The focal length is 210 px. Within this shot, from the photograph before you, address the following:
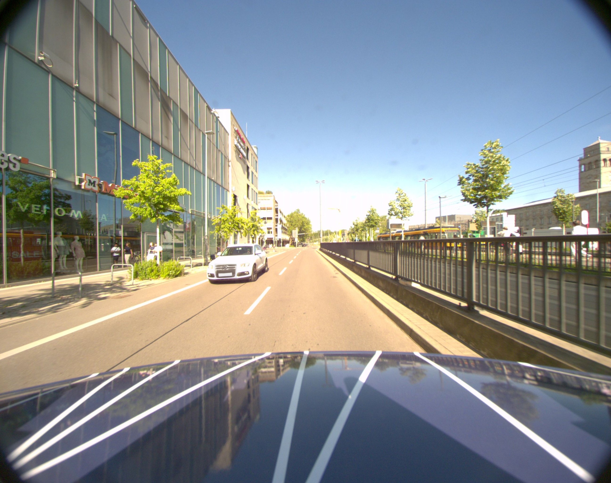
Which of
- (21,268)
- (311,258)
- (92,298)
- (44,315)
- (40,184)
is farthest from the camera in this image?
(311,258)

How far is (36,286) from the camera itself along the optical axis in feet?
28.8

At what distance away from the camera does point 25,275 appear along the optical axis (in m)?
10.6

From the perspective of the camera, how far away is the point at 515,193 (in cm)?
1010

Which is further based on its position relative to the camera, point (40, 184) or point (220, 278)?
point (40, 184)

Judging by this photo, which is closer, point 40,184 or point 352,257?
point 352,257

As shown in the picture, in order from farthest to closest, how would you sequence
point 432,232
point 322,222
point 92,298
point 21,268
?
point 322,222 → point 432,232 → point 21,268 → point 92,298

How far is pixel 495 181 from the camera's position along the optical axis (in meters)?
10.2

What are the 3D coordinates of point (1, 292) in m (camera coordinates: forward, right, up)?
(7.73, -11.01, -1.76)

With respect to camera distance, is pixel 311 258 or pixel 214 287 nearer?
pixel 214 287

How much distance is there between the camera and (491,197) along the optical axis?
33.5 ft

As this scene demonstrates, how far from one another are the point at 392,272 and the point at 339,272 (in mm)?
5244

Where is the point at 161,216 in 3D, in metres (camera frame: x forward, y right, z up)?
(11.15, -7.57, 1.41)

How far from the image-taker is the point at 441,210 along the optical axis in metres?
17.0

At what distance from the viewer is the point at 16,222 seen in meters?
10.7

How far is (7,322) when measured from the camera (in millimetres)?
5071

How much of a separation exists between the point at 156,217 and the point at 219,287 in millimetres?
5613

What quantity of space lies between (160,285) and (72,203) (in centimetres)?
731

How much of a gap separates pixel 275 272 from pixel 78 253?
32.5ft

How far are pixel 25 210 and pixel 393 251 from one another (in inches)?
655

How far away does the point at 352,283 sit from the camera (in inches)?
304

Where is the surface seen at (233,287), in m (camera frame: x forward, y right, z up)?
(8.62, -2.96, -1.76)

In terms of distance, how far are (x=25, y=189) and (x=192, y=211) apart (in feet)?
34.1
